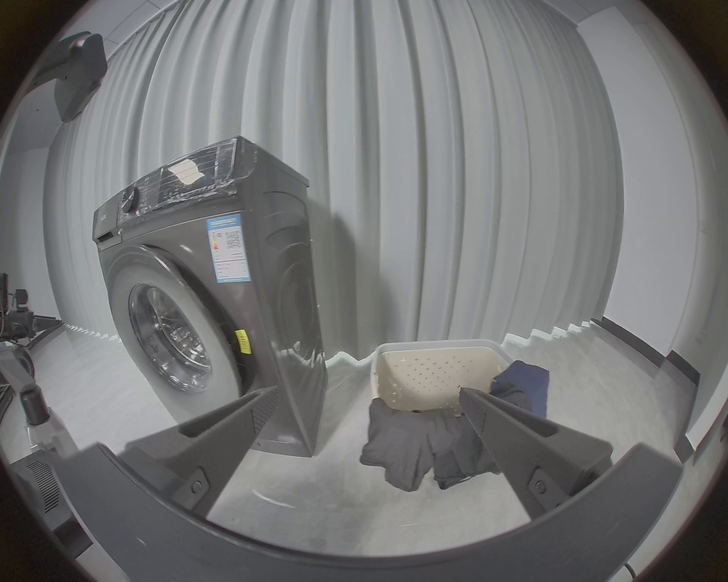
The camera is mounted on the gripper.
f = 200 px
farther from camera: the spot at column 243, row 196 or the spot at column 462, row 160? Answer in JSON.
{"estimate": "spot at column 462, row 160"}
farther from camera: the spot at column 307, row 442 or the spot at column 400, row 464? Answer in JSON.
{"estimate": "spot at column 307, row 442"}
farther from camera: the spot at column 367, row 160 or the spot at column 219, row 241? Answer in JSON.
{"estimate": "spot at column 367, row 160"}
